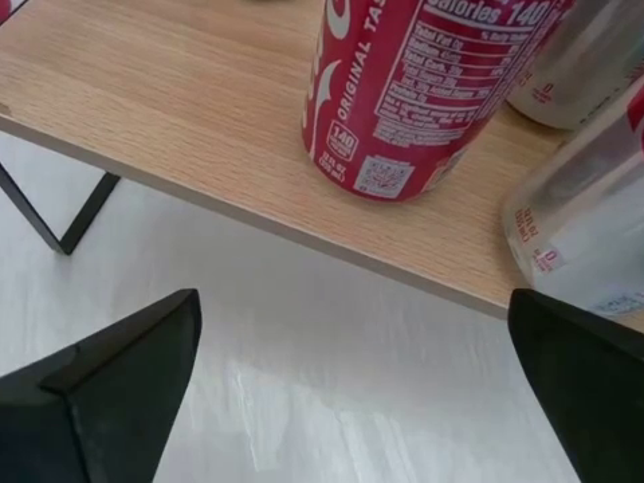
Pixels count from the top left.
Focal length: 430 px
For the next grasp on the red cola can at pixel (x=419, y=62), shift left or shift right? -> Right.
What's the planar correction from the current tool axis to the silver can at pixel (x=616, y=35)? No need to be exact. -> 10 centimetres to the right, 7 centimetres up.
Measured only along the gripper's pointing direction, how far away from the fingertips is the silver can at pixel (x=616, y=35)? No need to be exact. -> About 9 centimetres.
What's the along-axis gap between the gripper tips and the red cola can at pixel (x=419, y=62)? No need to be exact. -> About 3 centimetres.
